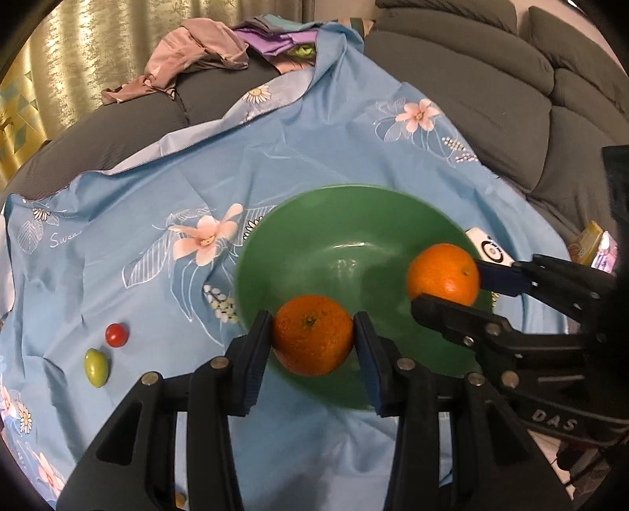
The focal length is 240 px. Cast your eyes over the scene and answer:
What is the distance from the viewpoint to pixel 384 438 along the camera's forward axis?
0.469ft

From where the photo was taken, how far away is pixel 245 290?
0.562 feet

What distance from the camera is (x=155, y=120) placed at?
379mm

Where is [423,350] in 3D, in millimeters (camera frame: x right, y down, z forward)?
(95, 81, 184)

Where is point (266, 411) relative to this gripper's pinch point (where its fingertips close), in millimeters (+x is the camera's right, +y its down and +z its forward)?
(-40, 92, 35)

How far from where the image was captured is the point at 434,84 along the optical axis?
0.48 meters

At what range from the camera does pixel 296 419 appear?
0.493ft

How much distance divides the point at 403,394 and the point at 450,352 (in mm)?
129

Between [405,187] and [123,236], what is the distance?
469 mm

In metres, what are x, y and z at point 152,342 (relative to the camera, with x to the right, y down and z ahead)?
(-0.176, 0.093, 0.204)

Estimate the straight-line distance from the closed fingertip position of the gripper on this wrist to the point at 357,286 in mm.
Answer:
121

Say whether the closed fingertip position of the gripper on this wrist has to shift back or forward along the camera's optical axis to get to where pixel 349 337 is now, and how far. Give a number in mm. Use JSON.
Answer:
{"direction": "back", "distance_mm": 26}

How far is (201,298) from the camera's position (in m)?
0.21

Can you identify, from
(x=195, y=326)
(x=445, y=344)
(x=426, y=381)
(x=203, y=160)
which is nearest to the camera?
(x=426, y=381)

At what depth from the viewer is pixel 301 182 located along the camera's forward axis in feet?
1.21

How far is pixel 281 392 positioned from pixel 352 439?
6.6 cm

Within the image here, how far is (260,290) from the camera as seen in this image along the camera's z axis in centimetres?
20.1

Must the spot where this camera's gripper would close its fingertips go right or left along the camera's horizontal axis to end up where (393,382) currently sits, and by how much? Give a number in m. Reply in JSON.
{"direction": "right", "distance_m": 0.026}

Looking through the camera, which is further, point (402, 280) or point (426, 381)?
point (402, 280)

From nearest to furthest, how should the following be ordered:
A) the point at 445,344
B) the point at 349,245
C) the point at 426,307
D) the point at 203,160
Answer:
the point at 426,307, the point at 445,344, the point at 349,245, the point at 203,160

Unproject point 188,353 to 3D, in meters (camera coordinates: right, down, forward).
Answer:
(-0.125, 0.096, 0.201)

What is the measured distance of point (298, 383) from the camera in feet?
0.42

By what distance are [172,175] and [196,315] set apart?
0.32m

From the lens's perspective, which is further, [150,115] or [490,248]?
[150,115]

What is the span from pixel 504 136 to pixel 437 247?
614 mm

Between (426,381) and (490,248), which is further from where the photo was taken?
(490,248)

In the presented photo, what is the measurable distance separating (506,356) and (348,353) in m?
0.07
